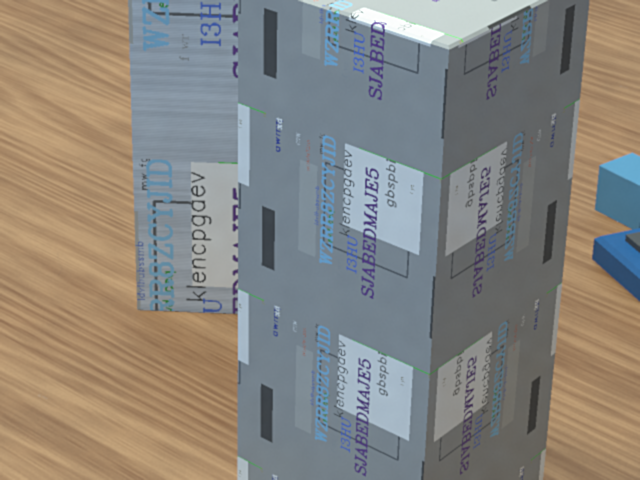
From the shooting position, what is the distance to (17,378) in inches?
28.50

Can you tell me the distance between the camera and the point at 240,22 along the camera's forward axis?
1.794ft

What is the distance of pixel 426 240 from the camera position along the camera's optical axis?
531 millimetres

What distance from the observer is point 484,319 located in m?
0.566

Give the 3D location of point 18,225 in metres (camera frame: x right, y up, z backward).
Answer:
(-0.134, 0.006, -0.832)

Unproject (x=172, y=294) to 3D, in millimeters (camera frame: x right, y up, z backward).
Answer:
(-60, -22, -765)

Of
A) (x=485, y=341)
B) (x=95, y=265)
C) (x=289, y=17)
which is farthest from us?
(x=95, y=265)

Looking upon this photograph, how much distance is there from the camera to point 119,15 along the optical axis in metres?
1.048

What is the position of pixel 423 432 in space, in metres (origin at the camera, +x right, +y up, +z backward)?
(0.031, -0.058, -0.561)

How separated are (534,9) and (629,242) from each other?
28.7 cm

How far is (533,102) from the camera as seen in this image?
54.6cm

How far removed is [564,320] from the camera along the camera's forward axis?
0.771 m

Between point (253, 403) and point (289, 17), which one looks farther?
point (253, 403)

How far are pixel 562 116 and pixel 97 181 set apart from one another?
0.355 m

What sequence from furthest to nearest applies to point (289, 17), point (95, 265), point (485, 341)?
point (95, 265) > point (485, 341) > point (289, 17)

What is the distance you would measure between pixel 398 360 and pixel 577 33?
11.0 cm

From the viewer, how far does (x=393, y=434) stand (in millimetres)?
569

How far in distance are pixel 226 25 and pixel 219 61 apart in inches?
0.59

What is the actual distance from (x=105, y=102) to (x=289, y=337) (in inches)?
15.33

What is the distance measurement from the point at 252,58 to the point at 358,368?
99 millimetres

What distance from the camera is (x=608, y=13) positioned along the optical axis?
42.01 inches

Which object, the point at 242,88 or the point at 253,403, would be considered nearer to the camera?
the point at 242,88
